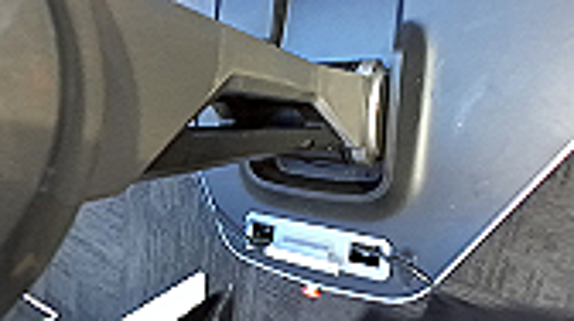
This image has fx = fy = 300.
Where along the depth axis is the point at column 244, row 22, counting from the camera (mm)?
491
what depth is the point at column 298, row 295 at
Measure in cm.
81.8
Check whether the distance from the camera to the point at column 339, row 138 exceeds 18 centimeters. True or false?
true
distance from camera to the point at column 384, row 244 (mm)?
389
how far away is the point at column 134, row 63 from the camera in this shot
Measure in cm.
10.8
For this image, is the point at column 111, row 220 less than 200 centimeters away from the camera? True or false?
true
